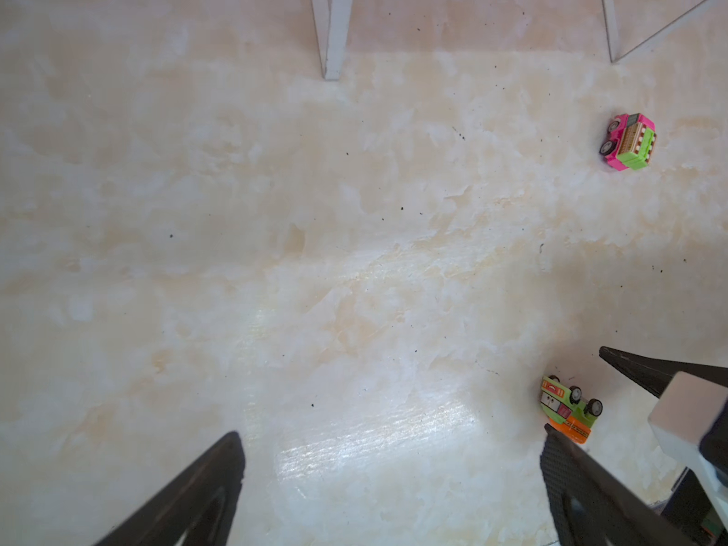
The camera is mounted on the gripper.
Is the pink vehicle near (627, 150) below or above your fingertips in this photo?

Above

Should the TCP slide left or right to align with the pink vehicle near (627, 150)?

Right

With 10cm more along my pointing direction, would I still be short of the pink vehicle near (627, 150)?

Yes

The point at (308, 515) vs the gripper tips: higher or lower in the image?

Lower

